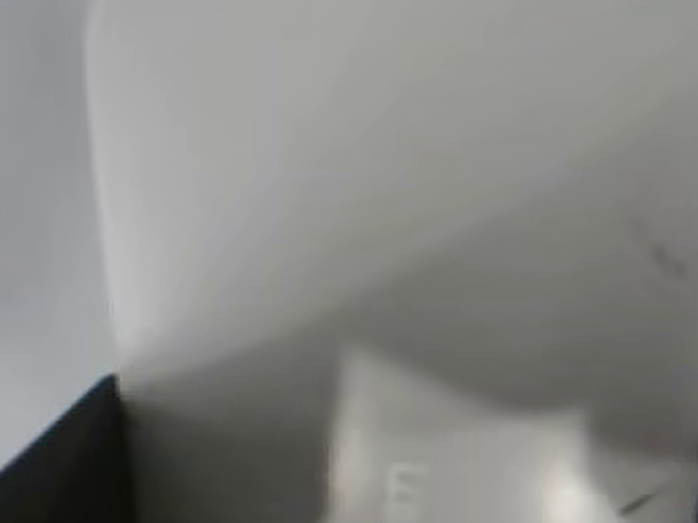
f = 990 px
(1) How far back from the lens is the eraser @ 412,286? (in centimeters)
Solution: 9.9 centimeters
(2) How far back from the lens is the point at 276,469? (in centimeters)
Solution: 10.7 centimeters
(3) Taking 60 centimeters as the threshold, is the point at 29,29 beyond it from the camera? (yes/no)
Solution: no
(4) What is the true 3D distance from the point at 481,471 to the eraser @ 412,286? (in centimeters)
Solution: 2.1 centimeters
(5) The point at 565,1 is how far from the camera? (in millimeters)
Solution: 90 millimeters
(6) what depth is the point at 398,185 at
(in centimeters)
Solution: 9.6 centimeters
